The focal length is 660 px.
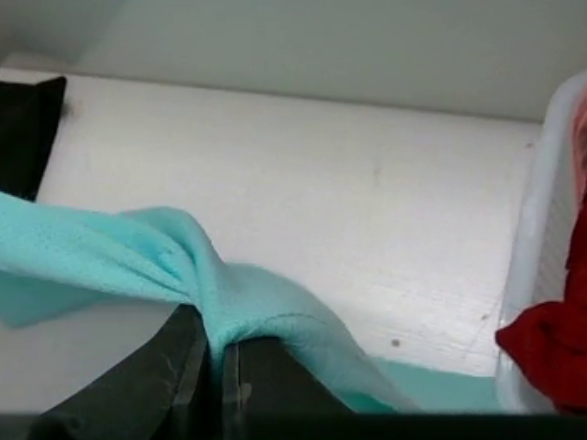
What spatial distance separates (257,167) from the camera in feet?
2.171

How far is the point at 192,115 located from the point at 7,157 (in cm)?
23.0

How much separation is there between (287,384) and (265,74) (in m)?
0.582

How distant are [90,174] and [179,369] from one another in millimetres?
669

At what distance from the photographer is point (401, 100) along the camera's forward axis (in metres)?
0.619

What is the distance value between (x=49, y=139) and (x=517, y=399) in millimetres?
591

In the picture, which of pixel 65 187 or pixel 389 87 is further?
pixel 65 187

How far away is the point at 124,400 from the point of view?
0.270ft

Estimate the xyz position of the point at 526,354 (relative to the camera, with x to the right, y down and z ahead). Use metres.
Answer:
(0.146, 0.085, 0.419)

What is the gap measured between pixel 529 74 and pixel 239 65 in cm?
27.1

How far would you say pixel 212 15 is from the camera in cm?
57.6

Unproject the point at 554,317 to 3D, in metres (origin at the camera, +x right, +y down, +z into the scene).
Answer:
(0.169, 0.063, 0.432)

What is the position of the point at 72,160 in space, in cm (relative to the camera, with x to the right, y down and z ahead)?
(-25.6, -6.9, 74.3)

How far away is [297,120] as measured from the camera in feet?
2.190

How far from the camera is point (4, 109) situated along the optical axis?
776 millimetres

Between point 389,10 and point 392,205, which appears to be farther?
point 392,205

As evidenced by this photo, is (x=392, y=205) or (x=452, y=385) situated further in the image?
(x=392, y=205)

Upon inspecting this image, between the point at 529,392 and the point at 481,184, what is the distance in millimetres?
214

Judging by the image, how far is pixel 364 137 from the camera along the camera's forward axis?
637 mm

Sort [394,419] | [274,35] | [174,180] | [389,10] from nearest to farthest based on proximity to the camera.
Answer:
1. [394,419]
2. [389,10]
3. [274,35]
4. [174,180]

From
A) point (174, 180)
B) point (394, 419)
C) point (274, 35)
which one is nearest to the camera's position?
point (394, 419)

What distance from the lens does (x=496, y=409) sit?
0.506 meters

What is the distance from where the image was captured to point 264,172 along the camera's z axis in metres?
0.656
